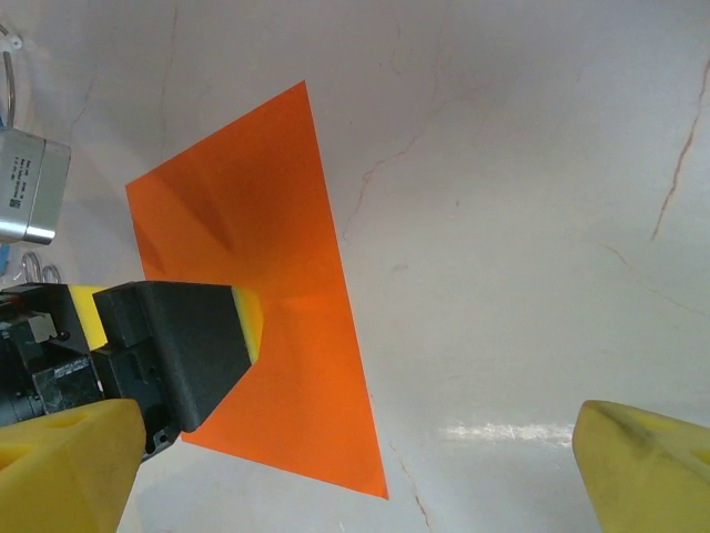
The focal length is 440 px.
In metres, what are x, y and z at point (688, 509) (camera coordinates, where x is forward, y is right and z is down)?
(0.064, 0.050, 0.036)

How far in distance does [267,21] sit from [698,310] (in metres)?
0.202

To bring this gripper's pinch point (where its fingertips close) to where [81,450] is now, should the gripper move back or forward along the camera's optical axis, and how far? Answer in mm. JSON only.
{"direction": "back", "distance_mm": 19}

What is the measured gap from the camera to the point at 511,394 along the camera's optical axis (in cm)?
15.6

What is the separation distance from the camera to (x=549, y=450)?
150 millimetres

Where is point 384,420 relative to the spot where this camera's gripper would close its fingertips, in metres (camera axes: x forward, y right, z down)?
(0.102, 0.013, 0.036)

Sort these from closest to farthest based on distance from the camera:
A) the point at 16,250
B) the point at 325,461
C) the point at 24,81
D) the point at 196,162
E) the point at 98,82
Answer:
the point at 325,461
the point at 196,162
the point at 98,82
the point at 24,81
the point at 16,250

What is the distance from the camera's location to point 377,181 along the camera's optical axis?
0.582ft

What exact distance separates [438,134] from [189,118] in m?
0.164

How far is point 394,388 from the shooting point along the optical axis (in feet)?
0.622

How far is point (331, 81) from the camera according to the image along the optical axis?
0.604 ft

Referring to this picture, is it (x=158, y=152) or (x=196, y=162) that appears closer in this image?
(x=196, y=162)

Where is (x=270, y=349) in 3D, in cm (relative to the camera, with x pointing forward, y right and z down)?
(24.1, -4.6, 4.6)

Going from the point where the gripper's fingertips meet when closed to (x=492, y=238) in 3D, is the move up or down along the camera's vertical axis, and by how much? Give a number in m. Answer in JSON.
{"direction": "up", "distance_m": 0.043}

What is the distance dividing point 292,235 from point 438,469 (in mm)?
124

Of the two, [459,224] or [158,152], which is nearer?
[459,224]

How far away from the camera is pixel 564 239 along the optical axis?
0.136 m

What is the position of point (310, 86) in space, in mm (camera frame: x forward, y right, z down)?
(192, -19, -80)

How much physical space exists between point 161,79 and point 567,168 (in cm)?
24.3

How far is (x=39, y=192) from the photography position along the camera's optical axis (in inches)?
6.81

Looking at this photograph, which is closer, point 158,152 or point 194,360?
point 194,360

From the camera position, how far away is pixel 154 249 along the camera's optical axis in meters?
0.307

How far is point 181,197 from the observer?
27.3 centimetres

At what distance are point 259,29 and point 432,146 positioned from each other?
11.1 centimetres

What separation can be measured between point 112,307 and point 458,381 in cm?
13.0

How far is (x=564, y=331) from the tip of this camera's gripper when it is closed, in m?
0.083

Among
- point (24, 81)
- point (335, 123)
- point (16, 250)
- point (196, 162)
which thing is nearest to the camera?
point (335, 123)
